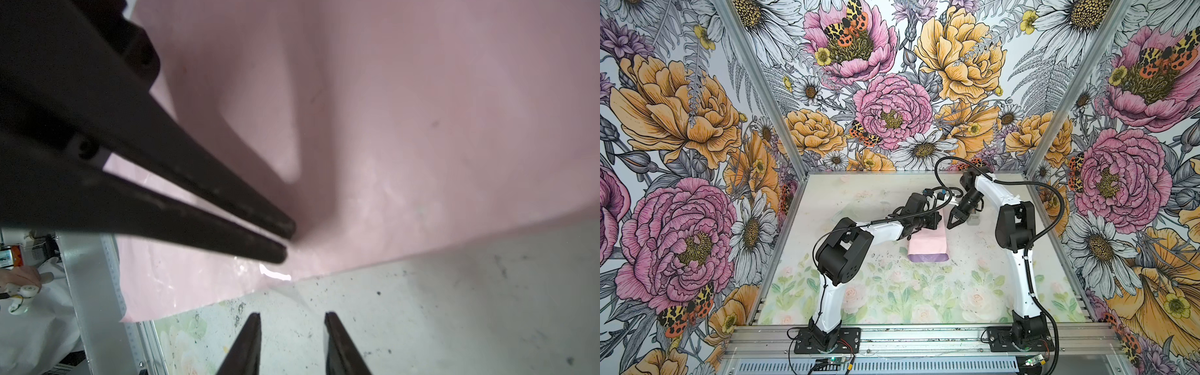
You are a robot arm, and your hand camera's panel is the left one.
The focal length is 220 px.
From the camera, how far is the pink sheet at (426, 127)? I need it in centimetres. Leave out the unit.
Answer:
4.5
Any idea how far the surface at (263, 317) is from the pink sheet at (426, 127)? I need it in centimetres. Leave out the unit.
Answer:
19.3
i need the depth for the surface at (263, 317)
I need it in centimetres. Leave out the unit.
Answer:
18.7
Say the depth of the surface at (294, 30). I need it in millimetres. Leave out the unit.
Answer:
59
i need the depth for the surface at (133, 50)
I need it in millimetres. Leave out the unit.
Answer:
79
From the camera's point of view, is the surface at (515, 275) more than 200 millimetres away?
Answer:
No.
